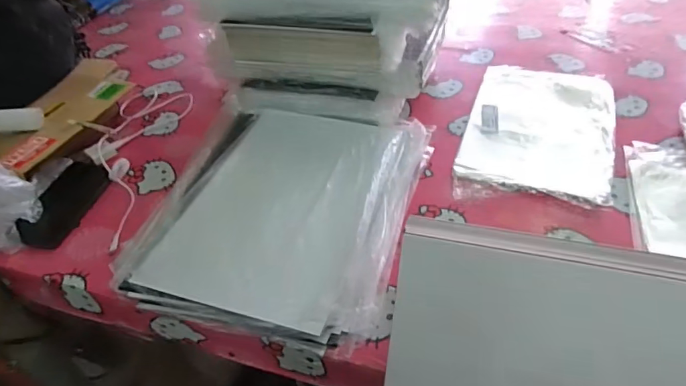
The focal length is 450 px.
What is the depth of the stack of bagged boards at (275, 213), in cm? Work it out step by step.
Opposite edges: (144, 255), (378, 321)
Physical size ≈ 34.3 cm
Size in pixels = √((378 - 144)² + (321 - 255)²) = 243 px
Depth = focal length · physical size / size in pixels = 450 · 34.3 / 243 = 63.5 cm
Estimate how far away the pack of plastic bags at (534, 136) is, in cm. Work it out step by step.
Opposite edges: (455, 156), (615, 156)
Physical size ≈ 26.5 cm
Size in pixels = 615 - 455 = 160 px
Depth = focal length · physical size / size in pixels = 450 · 26.5 / 160 = 74.5 cm
